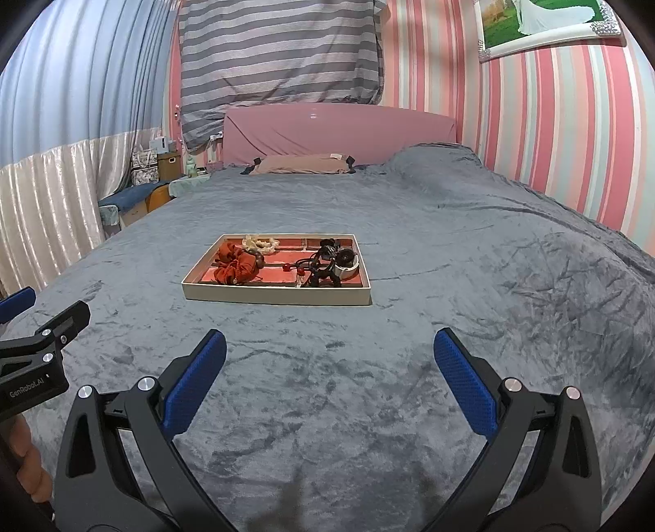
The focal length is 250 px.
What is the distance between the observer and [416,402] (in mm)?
256

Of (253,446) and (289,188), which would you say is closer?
(253,446)

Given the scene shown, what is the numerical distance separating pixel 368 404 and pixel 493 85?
200.8 cm

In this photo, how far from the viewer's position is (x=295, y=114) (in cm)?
181.3

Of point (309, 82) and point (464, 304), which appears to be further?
point (309, 82)

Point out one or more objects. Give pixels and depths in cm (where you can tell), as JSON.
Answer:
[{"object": "white band", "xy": [348, 272]}, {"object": "cream scrunchie", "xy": [260, 244], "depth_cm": 59.0}]

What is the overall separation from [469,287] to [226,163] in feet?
6.864

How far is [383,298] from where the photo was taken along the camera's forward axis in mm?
439

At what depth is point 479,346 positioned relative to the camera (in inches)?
12.67

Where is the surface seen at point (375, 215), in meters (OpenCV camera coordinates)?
(0.167, -0.161, 0.874)

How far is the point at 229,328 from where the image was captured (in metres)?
0.353

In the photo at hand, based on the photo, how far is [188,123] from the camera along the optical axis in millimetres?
1798

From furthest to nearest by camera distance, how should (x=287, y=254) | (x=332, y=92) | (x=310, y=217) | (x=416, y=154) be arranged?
(x=332, y=92) > (x=416, y=154) > (x=310, y=217) > (x=287, y=254)

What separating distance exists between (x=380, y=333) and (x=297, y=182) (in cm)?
111.7

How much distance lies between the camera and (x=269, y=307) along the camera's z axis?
0.405m

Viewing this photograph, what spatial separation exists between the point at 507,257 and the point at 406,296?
29.4 cm

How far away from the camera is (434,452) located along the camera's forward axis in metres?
0.192

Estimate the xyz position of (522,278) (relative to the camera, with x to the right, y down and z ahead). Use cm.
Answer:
(41.3, 3.9, 42.1)
